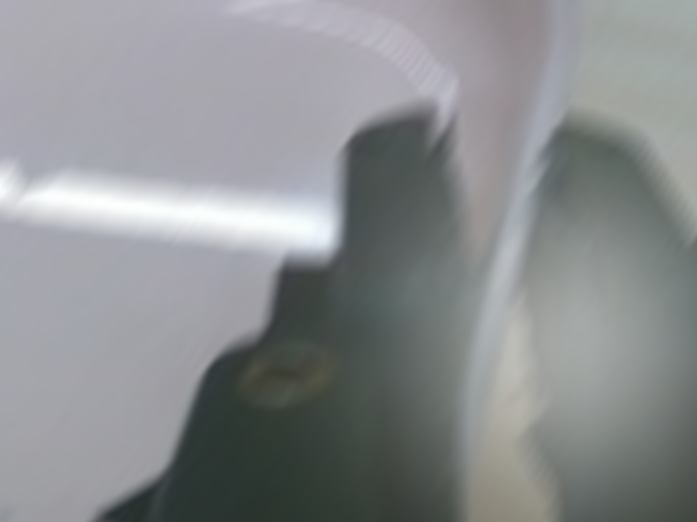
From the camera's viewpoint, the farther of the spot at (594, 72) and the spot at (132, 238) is the spot at (594, 72).
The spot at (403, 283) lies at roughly 8 cm from the camera.
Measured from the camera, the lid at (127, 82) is 16 cm away.
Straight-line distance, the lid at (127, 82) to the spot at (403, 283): 10 cm.
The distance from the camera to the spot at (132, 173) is 16 cm.
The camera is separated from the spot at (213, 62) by 16 cm.
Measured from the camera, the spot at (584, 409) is 8 cm away.
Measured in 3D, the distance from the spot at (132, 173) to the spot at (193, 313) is 2 cm.
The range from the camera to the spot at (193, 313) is 16 cm.
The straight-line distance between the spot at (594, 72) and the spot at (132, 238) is 9 cm.
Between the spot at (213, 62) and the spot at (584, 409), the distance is 10 cm.
